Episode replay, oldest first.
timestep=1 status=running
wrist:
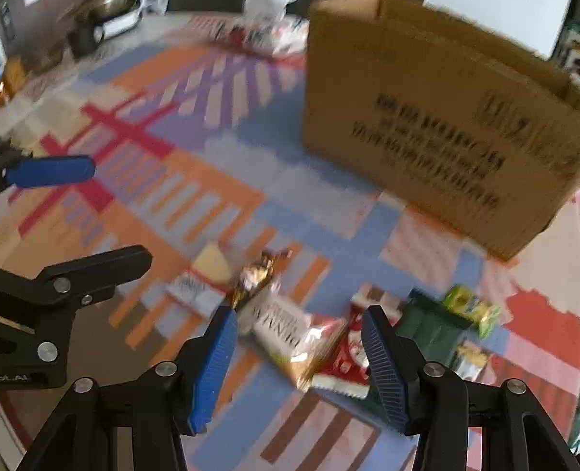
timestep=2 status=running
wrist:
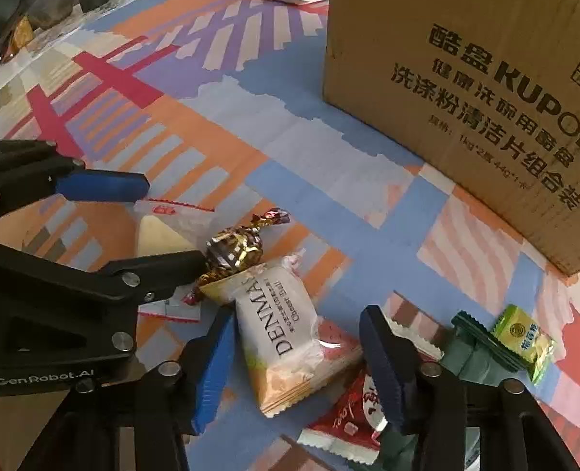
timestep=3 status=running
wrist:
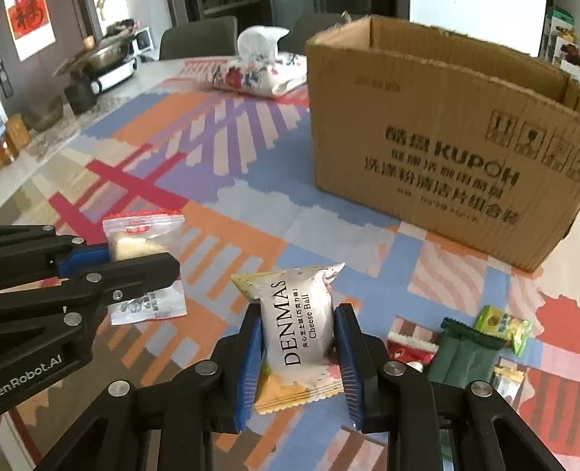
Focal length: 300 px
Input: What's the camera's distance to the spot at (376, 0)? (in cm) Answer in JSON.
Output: {"result_cm": 102.6}
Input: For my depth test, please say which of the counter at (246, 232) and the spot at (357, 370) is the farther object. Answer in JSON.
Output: {"result": "counter at (246, 232)"}
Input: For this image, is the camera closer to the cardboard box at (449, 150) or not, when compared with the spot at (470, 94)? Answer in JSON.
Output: {"result": false}
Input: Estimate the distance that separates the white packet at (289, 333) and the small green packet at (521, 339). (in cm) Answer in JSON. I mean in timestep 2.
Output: {"result_cm": 12.2}
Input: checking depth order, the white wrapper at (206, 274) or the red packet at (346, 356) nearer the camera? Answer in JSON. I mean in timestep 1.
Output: {"result": "red packet"}
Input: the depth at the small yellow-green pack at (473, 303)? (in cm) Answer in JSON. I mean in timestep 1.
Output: {"result_cm": 18.3}
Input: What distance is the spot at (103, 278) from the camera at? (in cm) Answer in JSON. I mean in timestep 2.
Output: {"result_cm": 8.8}
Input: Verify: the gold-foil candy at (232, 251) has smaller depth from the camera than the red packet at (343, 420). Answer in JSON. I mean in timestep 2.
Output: {"result": false}
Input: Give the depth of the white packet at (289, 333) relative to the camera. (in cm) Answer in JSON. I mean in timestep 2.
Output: {"result_cm": 10.8}
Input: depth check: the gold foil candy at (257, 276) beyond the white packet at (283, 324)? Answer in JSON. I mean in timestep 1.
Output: {"result": true}
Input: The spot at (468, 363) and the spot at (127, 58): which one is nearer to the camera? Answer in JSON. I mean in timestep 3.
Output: {"result": "spot at (468, 363)"}
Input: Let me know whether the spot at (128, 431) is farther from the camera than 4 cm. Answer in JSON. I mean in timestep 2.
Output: {"result": true}
